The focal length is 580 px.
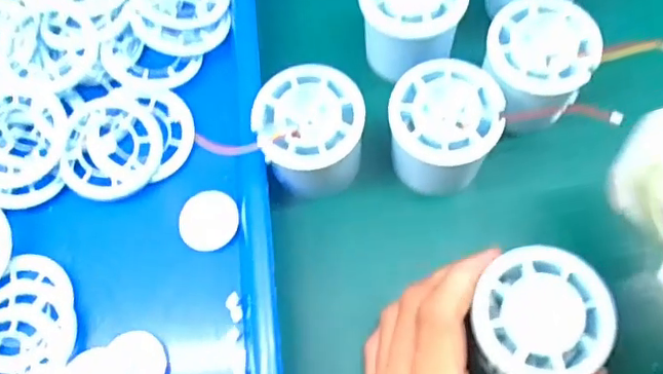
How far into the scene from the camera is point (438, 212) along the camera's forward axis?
13.69 inches

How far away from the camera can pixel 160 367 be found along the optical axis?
0.292 metres

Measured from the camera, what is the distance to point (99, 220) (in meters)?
0.322

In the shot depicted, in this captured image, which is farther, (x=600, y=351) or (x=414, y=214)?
(x=414, y=214)

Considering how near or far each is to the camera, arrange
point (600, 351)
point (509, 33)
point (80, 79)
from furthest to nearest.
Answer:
1. point (80, 79)
2. point (509, 33)
3. point (600, 351)

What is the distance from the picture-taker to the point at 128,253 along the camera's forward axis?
31.8cm

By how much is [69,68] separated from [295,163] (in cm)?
15.3

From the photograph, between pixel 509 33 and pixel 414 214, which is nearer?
pixel 509 33

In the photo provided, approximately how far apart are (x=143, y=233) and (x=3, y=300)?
3.03 inches

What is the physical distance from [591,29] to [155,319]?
27.1cm

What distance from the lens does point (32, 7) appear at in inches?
13.80

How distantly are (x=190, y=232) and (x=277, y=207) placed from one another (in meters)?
0.049

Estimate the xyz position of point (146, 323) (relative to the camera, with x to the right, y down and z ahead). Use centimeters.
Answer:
(-9.7, 7.1, 30.4)

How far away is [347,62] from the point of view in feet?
1.228

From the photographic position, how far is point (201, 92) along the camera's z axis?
1.113ft

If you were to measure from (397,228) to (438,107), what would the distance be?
3.22 inches

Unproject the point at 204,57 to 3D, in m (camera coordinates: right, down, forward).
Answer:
(-0.076, -0.078, 0.350)

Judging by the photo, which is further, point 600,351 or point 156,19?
point 156,19

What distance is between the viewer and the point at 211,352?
297 mm

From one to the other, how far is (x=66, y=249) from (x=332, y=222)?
0.482ft

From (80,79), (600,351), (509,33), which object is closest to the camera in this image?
(600,351)

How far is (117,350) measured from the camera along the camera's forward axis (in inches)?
11.49

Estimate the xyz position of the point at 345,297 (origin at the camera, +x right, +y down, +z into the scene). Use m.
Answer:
(0.008, 0.062, 0.326)
